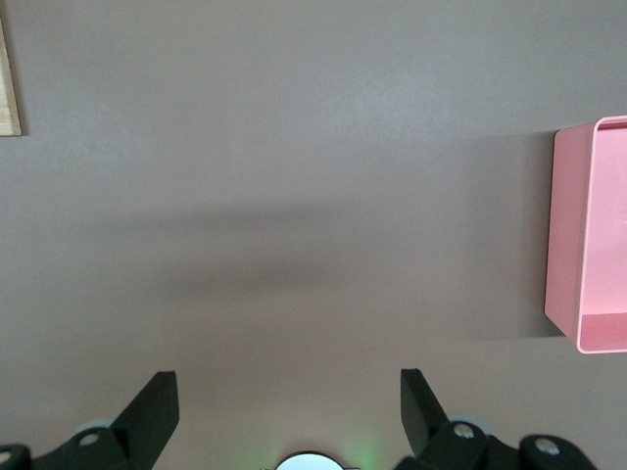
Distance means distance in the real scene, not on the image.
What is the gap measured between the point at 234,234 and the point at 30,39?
414 millimetres

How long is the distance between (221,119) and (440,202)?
359mm

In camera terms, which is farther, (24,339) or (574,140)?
(24,339)

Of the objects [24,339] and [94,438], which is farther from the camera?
[24,339]

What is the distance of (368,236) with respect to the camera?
1.987 ft

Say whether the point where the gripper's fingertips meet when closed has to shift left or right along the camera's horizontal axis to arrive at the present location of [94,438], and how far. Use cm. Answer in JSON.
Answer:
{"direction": "left", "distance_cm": 5.0}

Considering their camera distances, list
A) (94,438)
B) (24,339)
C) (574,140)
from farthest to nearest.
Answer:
(24,339)
(574,140)
(94,438)

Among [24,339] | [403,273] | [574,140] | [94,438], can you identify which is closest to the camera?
[94,438]

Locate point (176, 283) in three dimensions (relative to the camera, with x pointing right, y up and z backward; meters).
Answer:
(-0.232, -0.079, -0.633)

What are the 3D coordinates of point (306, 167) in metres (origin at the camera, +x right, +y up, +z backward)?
(-0.015, 0.106, -0.586)

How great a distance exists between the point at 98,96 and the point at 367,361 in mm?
607

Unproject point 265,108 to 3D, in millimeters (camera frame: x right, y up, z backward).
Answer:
(-76, 193, -569)

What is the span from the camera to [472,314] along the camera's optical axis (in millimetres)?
628

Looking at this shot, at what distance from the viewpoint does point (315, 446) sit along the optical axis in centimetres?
69.2

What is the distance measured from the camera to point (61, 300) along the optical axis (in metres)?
0.645

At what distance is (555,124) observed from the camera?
1.836 ft

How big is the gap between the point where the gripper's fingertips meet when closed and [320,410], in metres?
0.571

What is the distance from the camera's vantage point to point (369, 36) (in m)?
0.543

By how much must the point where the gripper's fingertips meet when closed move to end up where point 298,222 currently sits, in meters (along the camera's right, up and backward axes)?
(-0.017, 0.082, -0.441)

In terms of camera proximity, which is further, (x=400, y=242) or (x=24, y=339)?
(x=24, y=339)

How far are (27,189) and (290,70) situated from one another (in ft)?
1.516

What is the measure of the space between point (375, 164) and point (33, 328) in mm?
651

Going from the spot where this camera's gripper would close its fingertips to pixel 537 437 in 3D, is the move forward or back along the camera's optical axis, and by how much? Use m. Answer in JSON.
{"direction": "back", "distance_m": 0.064}

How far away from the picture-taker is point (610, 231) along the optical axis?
1.930 feet

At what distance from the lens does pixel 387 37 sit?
54.2cm

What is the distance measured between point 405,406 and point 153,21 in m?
0.618

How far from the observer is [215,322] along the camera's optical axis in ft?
2.117
